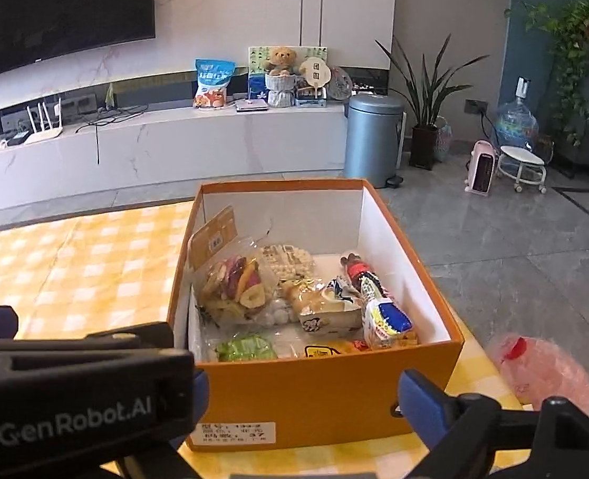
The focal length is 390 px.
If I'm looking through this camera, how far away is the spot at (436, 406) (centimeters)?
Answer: It's about 9.3 cm away.
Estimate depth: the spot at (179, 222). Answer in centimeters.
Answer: It's 63.1 cm away.
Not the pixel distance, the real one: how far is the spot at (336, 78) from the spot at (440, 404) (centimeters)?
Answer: roughly 200.0 cm
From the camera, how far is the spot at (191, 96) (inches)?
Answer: The spot at (191, 96) sits about 73.8 in away.
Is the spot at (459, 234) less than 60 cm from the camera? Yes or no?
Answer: no
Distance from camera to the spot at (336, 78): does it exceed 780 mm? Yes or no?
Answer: yes
